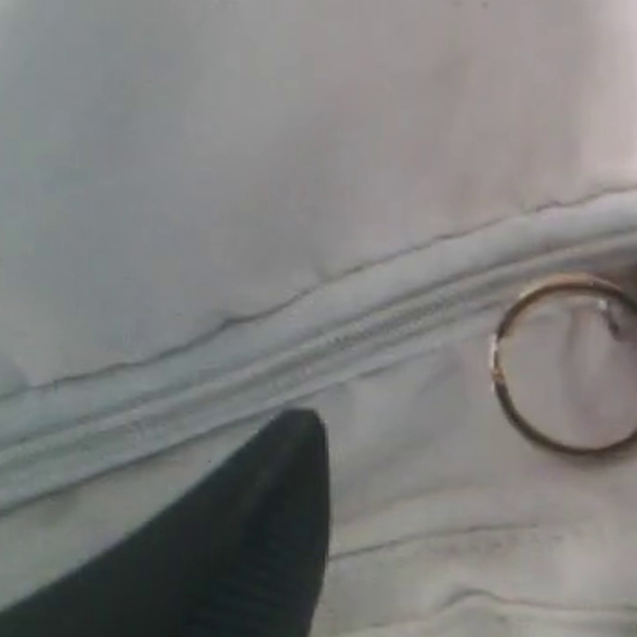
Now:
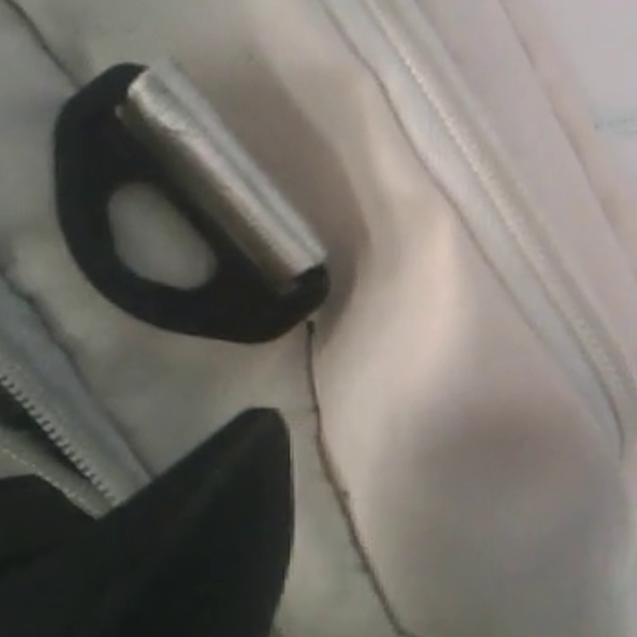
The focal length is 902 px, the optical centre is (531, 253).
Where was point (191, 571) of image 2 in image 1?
on the gripper
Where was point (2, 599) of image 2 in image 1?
on the gripper
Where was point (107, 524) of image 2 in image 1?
on the gripper
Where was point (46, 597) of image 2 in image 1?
on the gripper
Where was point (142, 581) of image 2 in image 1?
on the gripper
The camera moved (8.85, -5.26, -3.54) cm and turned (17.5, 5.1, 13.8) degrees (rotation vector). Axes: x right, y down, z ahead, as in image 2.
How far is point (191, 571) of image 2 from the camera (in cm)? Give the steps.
Same point in image 1: it moves with the camera, so can't triangulate
Depth: about 8.8 cm
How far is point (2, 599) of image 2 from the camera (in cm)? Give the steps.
Same point in image 1: it moves with the camera, so can't triangulate
Depth: about 7.3 cm
